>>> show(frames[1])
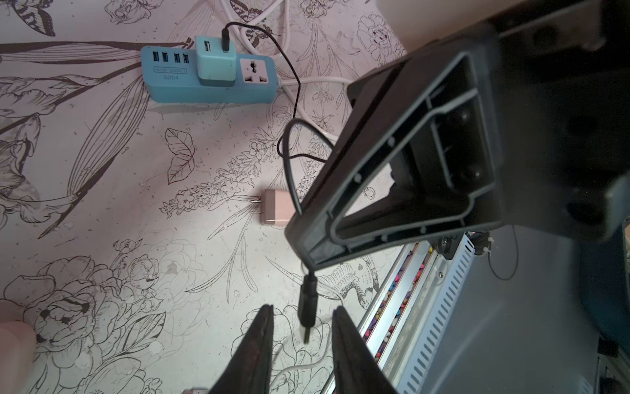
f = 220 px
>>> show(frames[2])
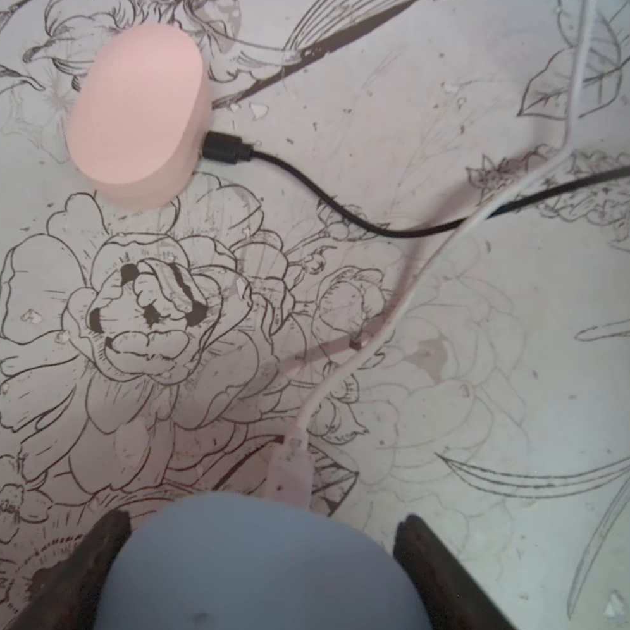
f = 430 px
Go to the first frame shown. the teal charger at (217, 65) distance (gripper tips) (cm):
25.1
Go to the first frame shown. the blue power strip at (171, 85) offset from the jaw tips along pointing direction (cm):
21.7
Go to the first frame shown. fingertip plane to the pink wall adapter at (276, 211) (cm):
16.9
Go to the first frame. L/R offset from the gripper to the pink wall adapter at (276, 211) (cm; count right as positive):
-3.4
